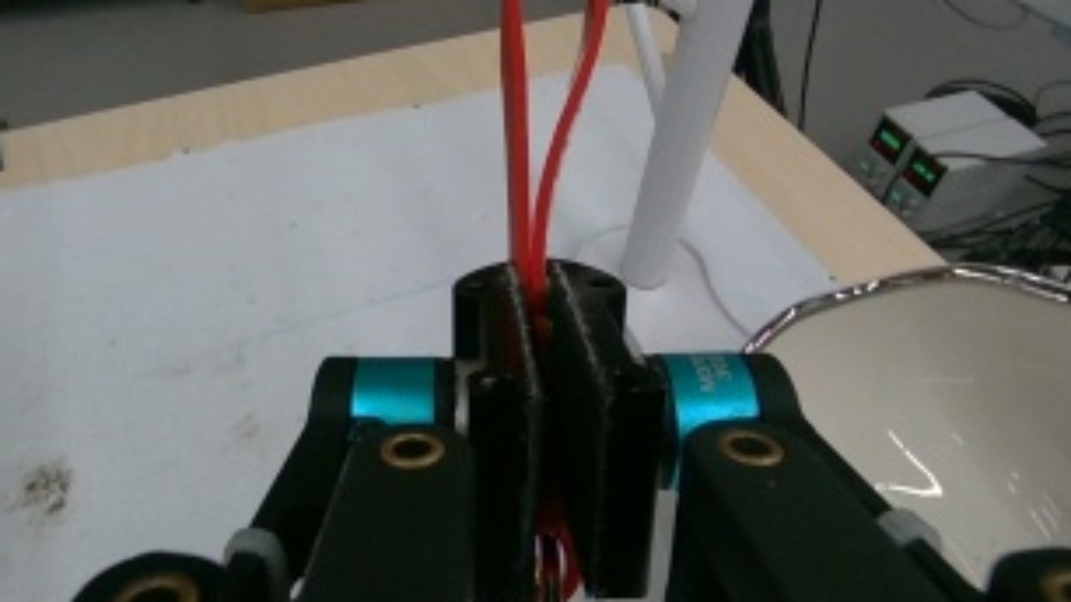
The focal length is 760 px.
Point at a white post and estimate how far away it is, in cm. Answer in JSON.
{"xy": [705, 54], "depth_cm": 24.3}
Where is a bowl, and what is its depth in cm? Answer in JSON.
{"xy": [974, 407], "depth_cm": 22.2}
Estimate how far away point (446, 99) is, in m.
0.462
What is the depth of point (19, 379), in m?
0.304
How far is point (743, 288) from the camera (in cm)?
32.7
